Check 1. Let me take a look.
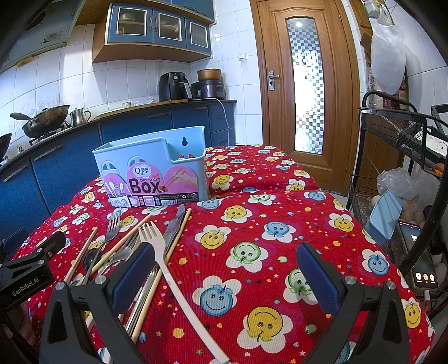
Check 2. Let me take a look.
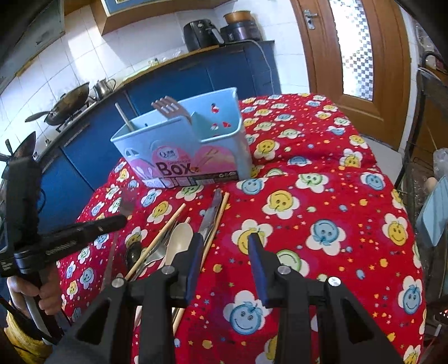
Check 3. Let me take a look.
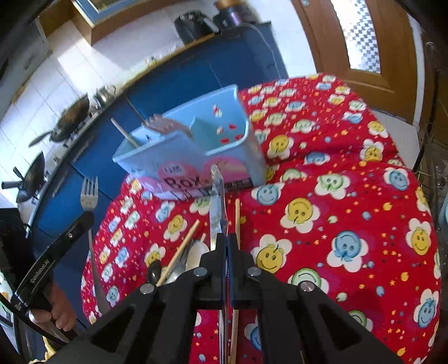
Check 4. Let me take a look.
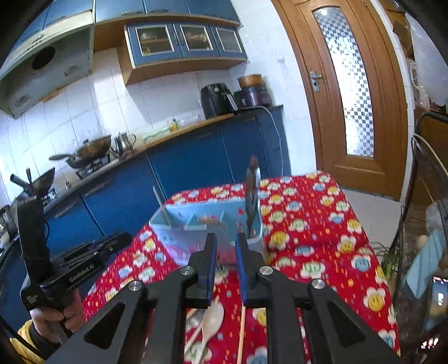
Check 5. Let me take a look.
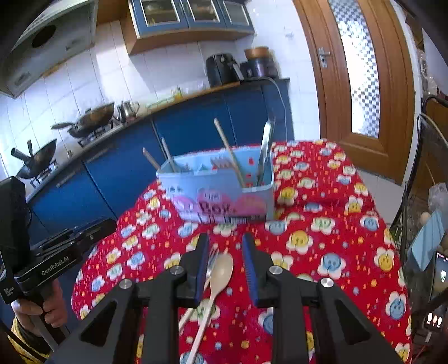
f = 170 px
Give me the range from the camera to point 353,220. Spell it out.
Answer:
Twenty-two centimetres.
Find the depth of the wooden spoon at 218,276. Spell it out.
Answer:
Twenty-one centimetres.
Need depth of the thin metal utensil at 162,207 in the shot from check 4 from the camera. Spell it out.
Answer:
Thirty-two centimetres.
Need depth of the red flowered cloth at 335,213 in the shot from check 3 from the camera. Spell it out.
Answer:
Fourteen centimetres.
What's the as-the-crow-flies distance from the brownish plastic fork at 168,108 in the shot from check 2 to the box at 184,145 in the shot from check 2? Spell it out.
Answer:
Five centimetres.
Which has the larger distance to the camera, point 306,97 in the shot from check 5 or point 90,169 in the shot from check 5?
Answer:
Point 306,97 in the shot from check 5.
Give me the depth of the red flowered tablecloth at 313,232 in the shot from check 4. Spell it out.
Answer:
Thirty centimetres.
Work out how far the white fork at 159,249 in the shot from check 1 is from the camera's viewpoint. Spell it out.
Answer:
Sixteen centimetres.
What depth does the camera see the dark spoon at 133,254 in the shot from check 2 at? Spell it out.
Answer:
Nineteen centimetres.
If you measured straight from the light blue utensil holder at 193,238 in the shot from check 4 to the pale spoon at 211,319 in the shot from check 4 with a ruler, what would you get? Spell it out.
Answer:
Thirteen centimetres.
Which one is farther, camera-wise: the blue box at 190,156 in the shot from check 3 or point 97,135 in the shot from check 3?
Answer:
Point 97,135 in the shot from check 3.
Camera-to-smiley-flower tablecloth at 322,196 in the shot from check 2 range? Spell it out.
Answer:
Seventeen centimetres.
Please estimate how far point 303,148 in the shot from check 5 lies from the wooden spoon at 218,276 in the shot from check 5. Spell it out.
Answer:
Forty-two centimetres.
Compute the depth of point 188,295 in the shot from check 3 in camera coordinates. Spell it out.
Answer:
Six centimetres.
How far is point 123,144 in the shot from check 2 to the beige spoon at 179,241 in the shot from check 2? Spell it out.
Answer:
Sixteen centimetres.
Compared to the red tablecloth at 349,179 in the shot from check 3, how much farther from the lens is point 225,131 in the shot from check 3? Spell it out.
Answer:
Seven centimetres.
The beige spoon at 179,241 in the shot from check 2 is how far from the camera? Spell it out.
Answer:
Seventeen centimetres.
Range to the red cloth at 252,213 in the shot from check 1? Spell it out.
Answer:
Twenty-two centimetres.
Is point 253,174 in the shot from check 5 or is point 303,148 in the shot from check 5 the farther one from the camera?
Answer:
Point 303,148 in the shot from check 5.
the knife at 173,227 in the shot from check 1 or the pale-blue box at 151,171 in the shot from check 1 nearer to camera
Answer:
The knife.
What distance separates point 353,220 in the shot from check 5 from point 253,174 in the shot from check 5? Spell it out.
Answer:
Nineteen centimetres.
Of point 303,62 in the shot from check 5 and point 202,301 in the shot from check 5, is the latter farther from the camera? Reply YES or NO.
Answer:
NO.
